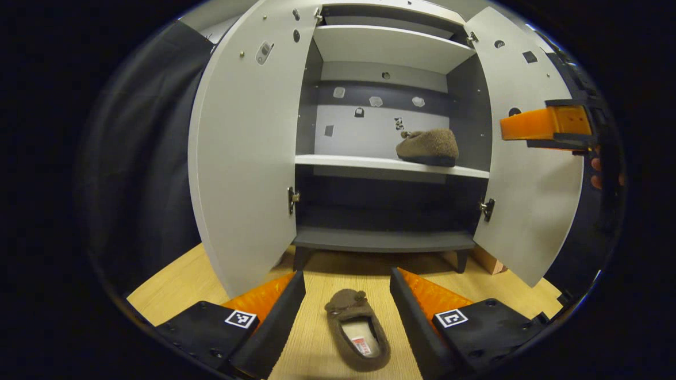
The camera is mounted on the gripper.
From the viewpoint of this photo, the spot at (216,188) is 17.4 centimeters away.
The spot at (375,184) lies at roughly 69.9 centimeters from the camera.
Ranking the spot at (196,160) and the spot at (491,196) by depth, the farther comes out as the spot at (491,196).
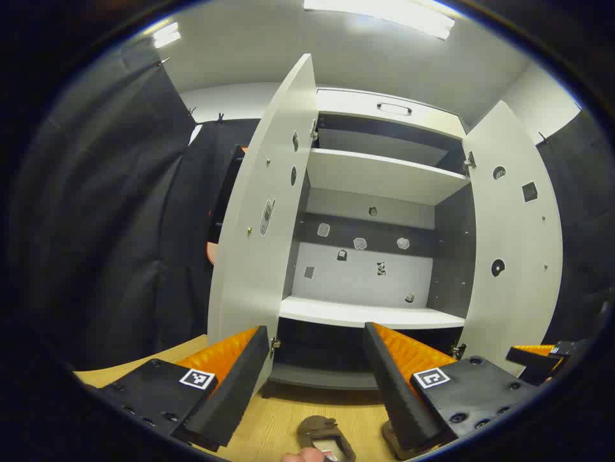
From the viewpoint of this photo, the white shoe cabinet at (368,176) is 70.5 centimeters away.
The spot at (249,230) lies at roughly 25.5 centimeters from the camera.
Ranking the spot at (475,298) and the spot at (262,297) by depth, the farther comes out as the spot at (475,298).
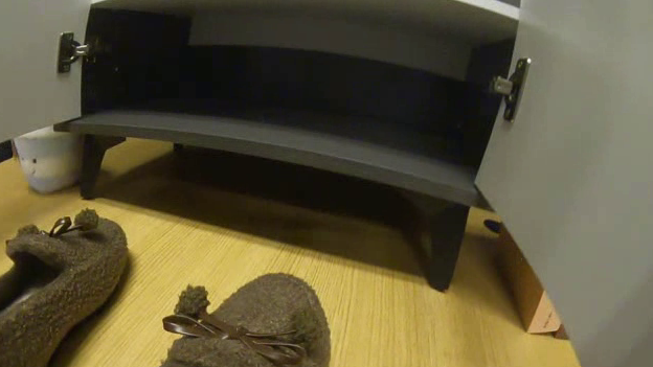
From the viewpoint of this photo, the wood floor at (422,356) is 24.2 centimeters away.
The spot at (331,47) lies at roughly 52.0 centimeters from the camera.
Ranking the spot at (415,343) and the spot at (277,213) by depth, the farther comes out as the spot at (277,213).
